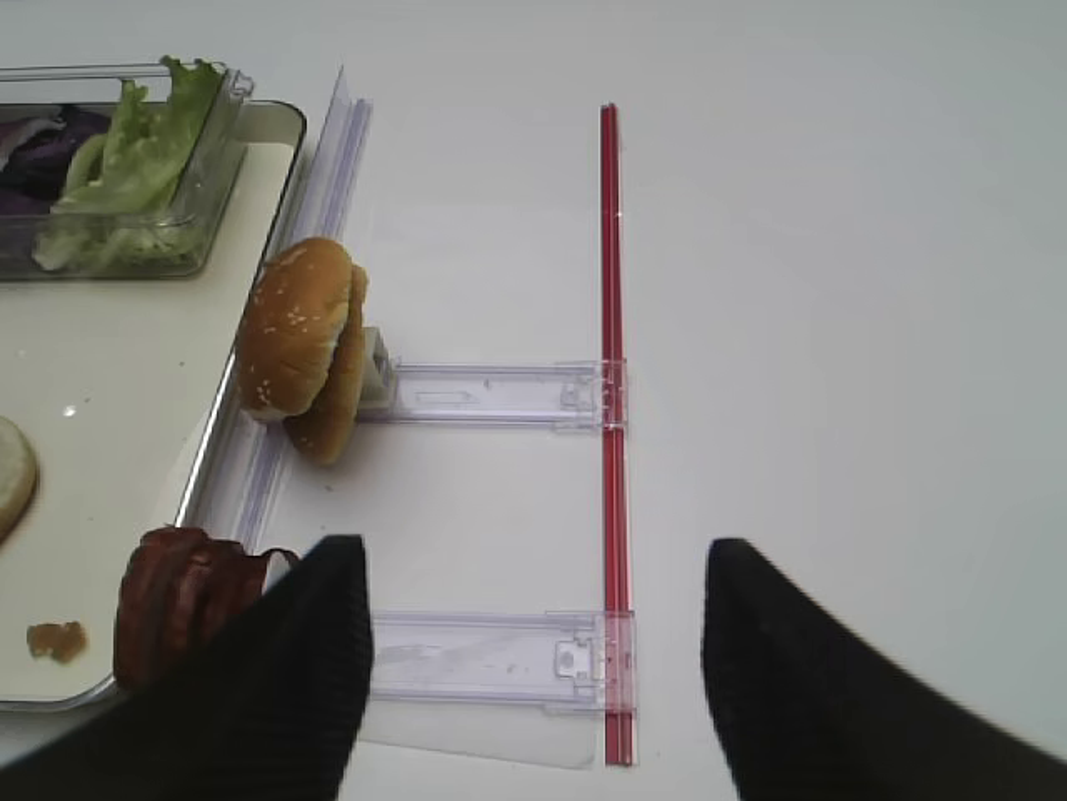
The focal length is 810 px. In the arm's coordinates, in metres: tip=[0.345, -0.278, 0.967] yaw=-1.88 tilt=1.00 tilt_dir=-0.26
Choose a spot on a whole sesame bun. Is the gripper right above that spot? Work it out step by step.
Whole sesame bun: pixel (304, 349)
Spot straight below the gripper: (572, 790)
Gap right in the image ≈ -0.099 m
Gap up in the image ≈ 0.143 m
Image right, in the arm's axes = (cos(yaw), sin(yaw)) = (cos(-1.88), sin(-1.88)) = (-0.304, -0.953)
Image up, in the arm's axes = (-sin(yaw), cos(yaw)) = (0.953, -0.304)
Move = gap right × image right + gap up × image up = -0.099 × (-0.304, -0.953) + 0.143 × (0.953, -0.304) = (0.166, 0.051) m
New position = tip + move = (0.345, -0.278) + (0.166, 0.051) = (0.511, -0.227) m
Length of the move = √(0.166² + 0.051²) = 0.174 m
Lined up (within 0.02 m)? 0.174 ≥ 0.02, so no
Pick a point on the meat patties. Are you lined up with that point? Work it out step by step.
Meat patties: pixel (180, 604)
Spot straight below the gripper: (572, 790)
Gap right in the image ≈ -0.130 m
Gap up in the image ≈ 0.048 m
Image right, in the arm's axes = (cos(yaw), sin(yaw)) = (cos(-1.88), sin(-1.88)) = (-0.304, -0.953)
Image up, in the arm's axes = (-sin(yaw), cos(yaw)) = (0.953, -0.304)
Move = gap right × image right + gap up × image up = -0.130 × (-0.304, -0.953) + 0.048 × (0.953, -0.304) = (0.085, 0.109) m
New position = tip + move = (0.345, -0.278) + (0.085, 0.109) = (0.430, -0.169) m
Length of the move = √(0.085² + 0.109²) = 0.138 m
Lined up (within 0.02 m)? 0.138 ≥ 0.02, so no
